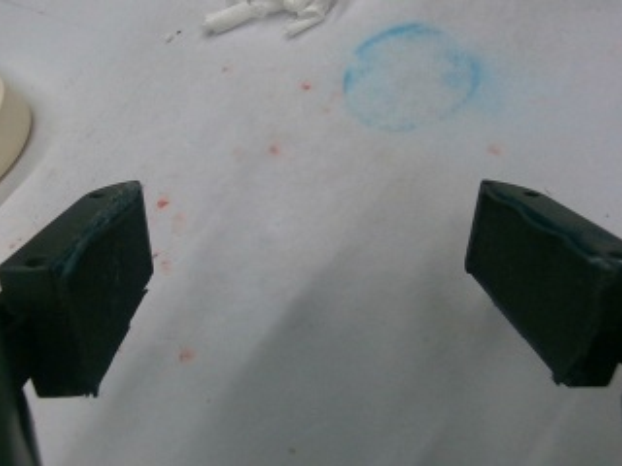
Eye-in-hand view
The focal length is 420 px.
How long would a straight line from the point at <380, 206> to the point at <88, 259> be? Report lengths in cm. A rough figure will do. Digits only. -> 9
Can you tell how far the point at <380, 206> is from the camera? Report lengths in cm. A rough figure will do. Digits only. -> 13
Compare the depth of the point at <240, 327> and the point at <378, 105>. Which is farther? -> point at <378, 105>
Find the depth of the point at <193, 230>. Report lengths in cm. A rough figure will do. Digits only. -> 14
